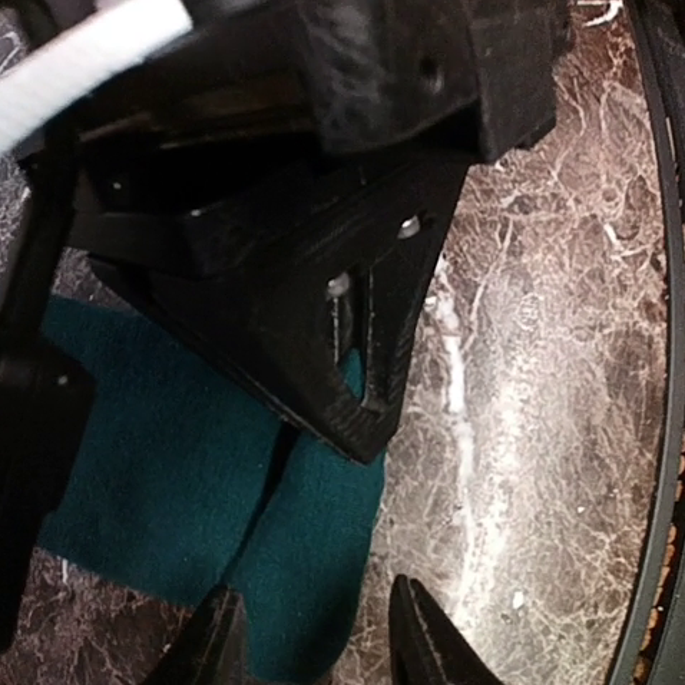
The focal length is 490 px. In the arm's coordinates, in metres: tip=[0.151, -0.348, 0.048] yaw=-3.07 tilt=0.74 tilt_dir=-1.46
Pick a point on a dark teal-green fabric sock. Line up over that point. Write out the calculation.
Dark teal-green fabric sock: at (161, 506)
Going straight down, the gripper lands at: (320, 574)
Offset right in the image ≈ -0.046 m
Offset up in the image ≈ 0.018 m
Image right, in the arm's axes = (cos(yaw), sin(yaw)) = (cos(-3.07), sin(-3.07)) = (-0.997, -0.072)
Image up, in the arm's axes = (-sin(yaw), cos(yaw)) = (0.072, -0.997)
Move = offset right × image right + offset up × image up = -0.046 × (-0.997, -0.072) + 0.018 × (0.072, -0.997) = (0.047, -0.015) m
Goal = tip + move = (0.151, -0.348) + (0.047, -0.015) = (0.198, -0.363) m
Distance to move = √(0.047² + (-0.015)²) = 0.049 m
Lined up to begin with (within 0.02 m)? 0.049 ≥ 0.02, so no
